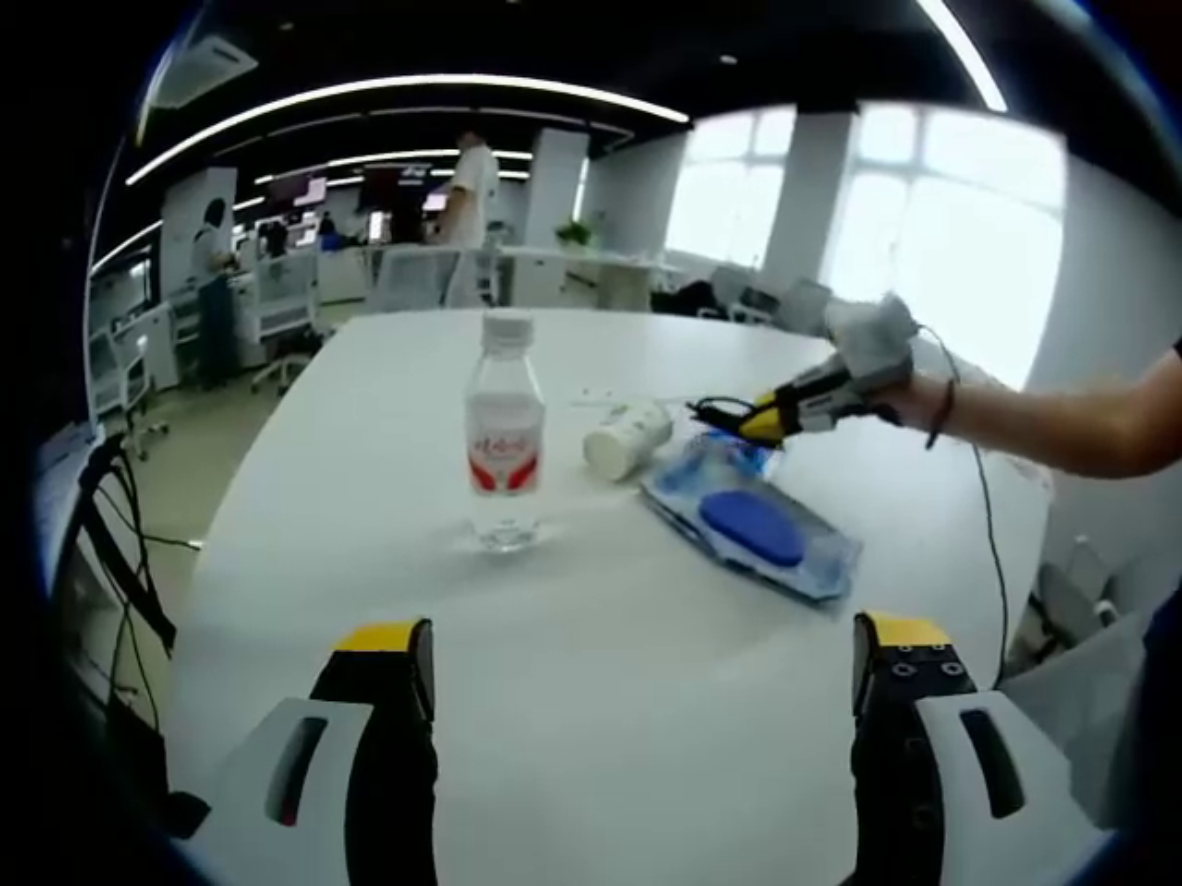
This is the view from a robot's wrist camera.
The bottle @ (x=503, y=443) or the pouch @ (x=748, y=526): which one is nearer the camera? Closer: the bottle
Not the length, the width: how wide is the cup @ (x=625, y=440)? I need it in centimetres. My estimate is 5.7 centimetres.
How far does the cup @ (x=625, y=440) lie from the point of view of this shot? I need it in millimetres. I'd say 371 millimetres.
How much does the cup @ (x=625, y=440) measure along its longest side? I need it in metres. 0.105 metres, roughly.
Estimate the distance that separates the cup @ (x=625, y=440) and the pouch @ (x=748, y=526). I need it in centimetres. 14.1 centimetres
